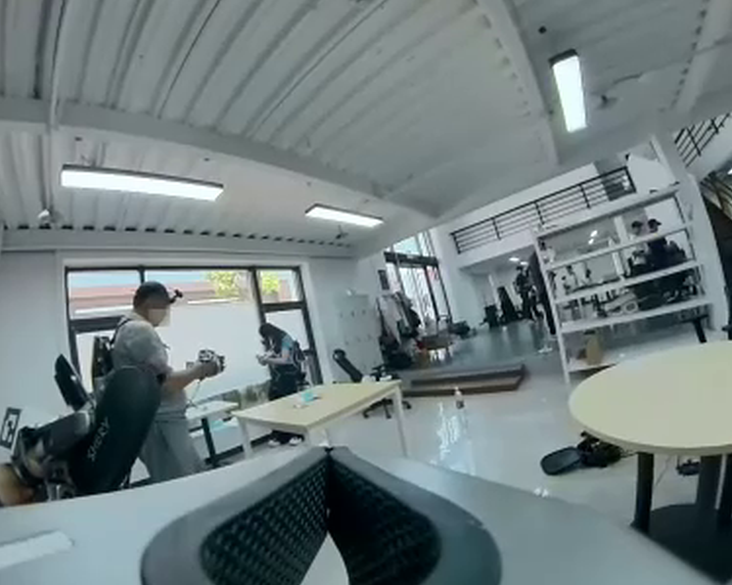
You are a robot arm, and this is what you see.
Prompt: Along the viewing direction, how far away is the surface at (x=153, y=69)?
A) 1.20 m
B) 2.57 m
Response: A

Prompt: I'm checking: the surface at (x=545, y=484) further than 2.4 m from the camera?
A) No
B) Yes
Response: A

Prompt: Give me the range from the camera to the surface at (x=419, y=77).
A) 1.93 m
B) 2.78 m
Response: A

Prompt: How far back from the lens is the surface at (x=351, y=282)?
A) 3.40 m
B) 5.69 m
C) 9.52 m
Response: B

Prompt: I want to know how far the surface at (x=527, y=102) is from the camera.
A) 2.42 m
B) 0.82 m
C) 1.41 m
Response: A

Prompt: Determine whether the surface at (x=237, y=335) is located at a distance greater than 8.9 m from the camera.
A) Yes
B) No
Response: B

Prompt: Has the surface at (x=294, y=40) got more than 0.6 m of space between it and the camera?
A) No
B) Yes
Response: B

